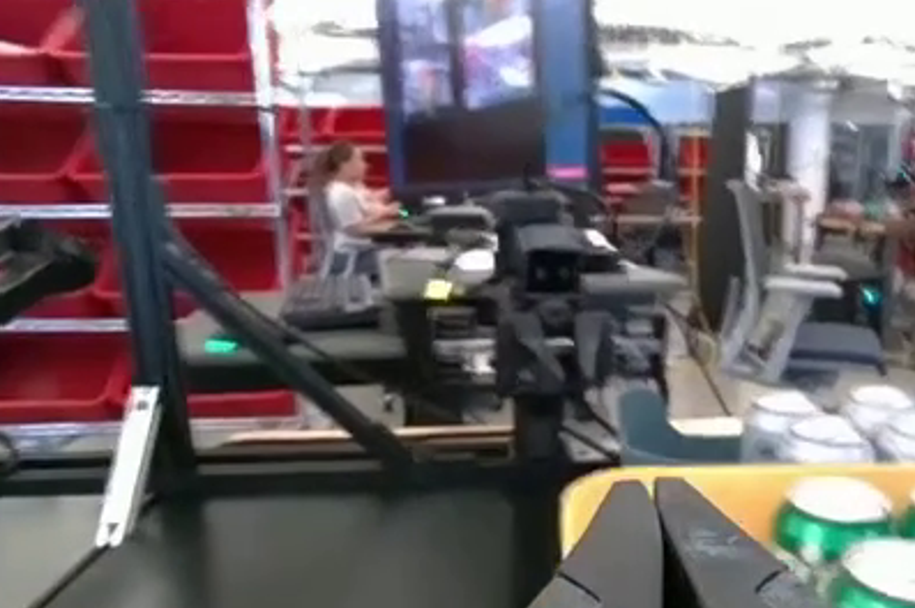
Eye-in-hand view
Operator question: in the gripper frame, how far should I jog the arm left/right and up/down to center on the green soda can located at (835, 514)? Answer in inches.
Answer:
Shift 4.9 inches to the right and 5.5 inches down.
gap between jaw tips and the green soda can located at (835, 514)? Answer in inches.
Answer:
Estimated at 12.0 inches.
